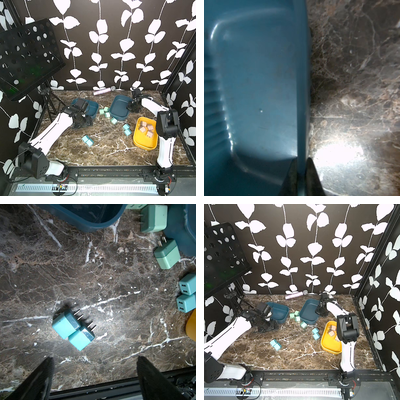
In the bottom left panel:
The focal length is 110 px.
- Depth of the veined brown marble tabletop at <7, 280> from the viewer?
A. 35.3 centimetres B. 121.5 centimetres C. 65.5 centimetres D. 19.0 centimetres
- D. 19.0 centimetres
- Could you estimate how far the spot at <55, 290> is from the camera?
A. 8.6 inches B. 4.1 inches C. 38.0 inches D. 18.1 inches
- A. 8.6 inches
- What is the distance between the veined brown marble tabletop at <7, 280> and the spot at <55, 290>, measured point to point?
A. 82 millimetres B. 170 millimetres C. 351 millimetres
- A. 82 millimetres
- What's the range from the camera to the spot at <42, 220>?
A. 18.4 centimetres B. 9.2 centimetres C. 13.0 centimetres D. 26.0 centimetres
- A. 18.4 centimetres
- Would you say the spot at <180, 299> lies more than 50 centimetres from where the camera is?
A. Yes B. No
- B. No
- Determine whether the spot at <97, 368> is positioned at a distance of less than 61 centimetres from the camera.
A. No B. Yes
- B. Yes
